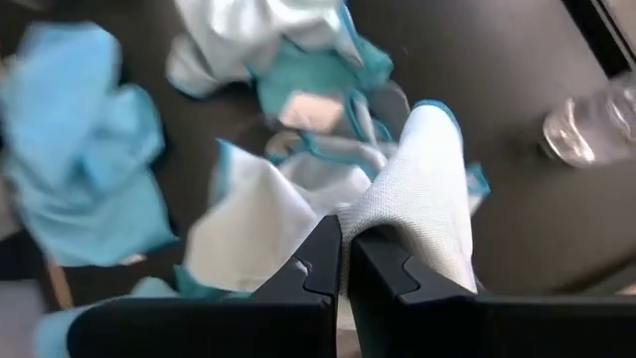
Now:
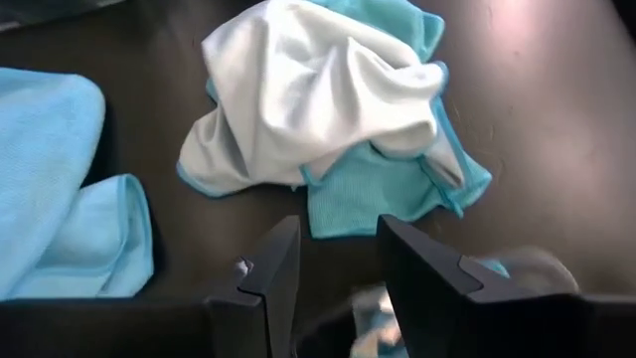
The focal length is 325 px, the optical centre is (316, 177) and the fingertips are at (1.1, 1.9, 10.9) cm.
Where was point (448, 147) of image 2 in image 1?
[349, 39]
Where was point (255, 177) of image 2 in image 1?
[217, 74]
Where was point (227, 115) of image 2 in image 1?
[193, 35]
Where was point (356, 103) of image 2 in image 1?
[268, 8]
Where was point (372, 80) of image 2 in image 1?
out of view
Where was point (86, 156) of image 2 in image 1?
[111, 75]
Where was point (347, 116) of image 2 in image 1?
[264, 17]
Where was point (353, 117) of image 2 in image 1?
[267, 17]
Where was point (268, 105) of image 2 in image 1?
[213, 18]
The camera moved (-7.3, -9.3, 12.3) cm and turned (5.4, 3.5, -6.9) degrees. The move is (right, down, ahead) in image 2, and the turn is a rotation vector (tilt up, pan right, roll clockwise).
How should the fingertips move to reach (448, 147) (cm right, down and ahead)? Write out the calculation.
Match in image 1: (349, 39)
Lens distortion: small
Corrected for the turn = (349, 39) rotated by (-5.4, -3.5, 6.9) degrees = (342, 78)
Disparity in x = 342 - 448 = -106 px
Pixels from centre = 342 - 316 = 26 px
Depth = (focal length * move right - pixels from centre * move ahead) / disparity = (325 * (-7.3) - 26 * 12.3) / (-106) = (-2372.5 - 319.8) / (-106) = -2692.3 / (-106) = 25.4 cm
Right of the camera = (x - centre x) * depth / focal length = (448 - 316) * 25.4 / 325 = 10.3 cm
Down from the camera = (y - centre y) * depth / focal length = (147 - 177) * 25.4 / 325 = -2.3 cm
From the fingertips = (right, down, depth) - fingertips = (10.3, -2.3, 25.4) - (1.1, 1.9, 10.9) = (9.2, -4.2, 14.5) cm
Would the fingertips close on that exact spot? no
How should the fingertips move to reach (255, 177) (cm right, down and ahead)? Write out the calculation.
Match in image 1: (217, 74)
Lens distortion: small
Corrected for the turn = (217, 74) rotated by (-5.4, -3.5, 6.9) degrees = (209, 93)
Disparity in y = 93 - 177 = -84 px
Pixels from centre = 93 - 177 = -84 px
Depth = (focal length * move down - pixels from centre * move ahead) / disparity = (325 * (-9.3) - (-84) * 12.3) / (-84) = (-3022.5 - (-1033.2)) / (-84) = -1989.3 / (-84) = 23.7 cm
Right of the camera = (x - centre x) * depth / focal length = (255 - 316) * 23.7 / 325 = -4.4 cm
Down from the camera = (y - centre y) * depth / focal length = (177 - 177) * 23.7 / 325 = 0.0 cm
From the fingertips = (right, down, depth) - fingertips = (-4.4, 0.0, 23.7) - (1.1, 1.9, 10.9) = (-5.5, -1.9, 12.8) cm
Would the fingertips close on that exact spot? no
